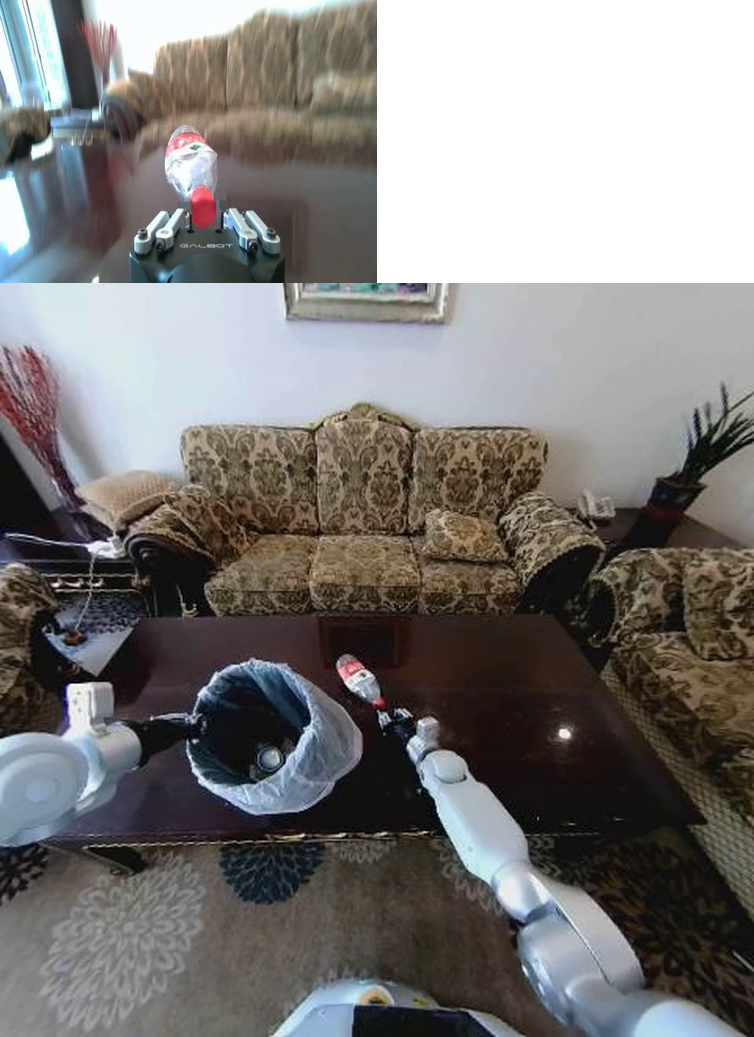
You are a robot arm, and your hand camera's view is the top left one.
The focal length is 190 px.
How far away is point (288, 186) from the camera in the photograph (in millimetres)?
394

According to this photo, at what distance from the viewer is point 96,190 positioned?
499mm

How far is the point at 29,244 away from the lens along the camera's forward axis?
1.122 ft

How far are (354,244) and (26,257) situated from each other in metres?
0.493

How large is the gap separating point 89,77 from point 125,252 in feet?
8.902

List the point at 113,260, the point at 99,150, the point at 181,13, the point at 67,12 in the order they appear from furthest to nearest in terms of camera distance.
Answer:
the point at 67,12 > the point at 181,13 > the point at 99,150 > the point at 113,260

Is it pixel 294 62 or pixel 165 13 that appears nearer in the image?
pixel 294 62

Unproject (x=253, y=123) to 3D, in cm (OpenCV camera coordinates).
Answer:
(35.6, -8.8, 106.4)

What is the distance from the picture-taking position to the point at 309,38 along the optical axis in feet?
4.481

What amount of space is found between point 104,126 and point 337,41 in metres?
1.746

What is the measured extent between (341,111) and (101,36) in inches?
96.86

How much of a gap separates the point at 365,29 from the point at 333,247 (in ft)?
4.916

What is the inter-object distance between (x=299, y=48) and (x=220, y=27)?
2.499 feet

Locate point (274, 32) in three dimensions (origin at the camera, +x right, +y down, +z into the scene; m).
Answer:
(0.643, -0.641, 1.459)

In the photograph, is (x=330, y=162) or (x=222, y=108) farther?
(x=222, y=108)

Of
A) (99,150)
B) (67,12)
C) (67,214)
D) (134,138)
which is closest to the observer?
(67,214)

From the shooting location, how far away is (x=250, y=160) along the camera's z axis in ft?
1.636

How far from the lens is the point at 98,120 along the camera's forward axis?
63.98 inches

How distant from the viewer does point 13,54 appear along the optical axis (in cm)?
261.5

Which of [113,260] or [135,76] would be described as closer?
[113,260]

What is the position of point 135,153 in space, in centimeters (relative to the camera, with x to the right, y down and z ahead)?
(-21.3, 2.8, 74.5)

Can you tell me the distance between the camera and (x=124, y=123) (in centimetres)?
141.4

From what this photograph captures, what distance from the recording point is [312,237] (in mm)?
265
